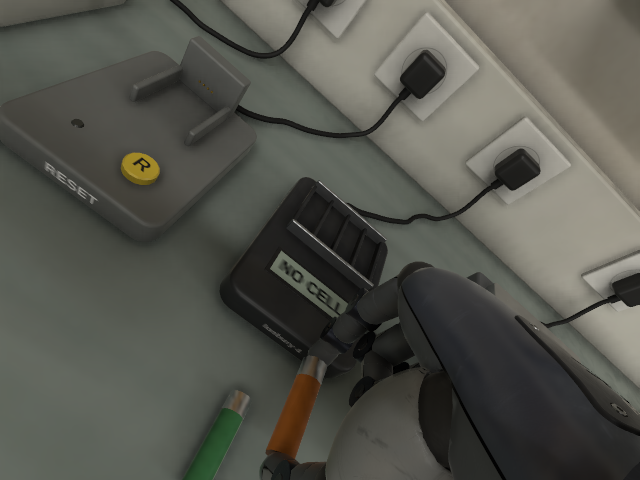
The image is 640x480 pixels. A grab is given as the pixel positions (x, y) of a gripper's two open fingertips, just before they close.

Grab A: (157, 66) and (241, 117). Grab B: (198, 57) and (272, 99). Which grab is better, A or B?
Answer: A

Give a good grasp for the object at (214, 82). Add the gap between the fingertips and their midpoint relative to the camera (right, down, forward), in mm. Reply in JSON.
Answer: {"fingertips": [[147, 65], [245, 117]], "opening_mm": 80, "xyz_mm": [-96, -117, 294]}

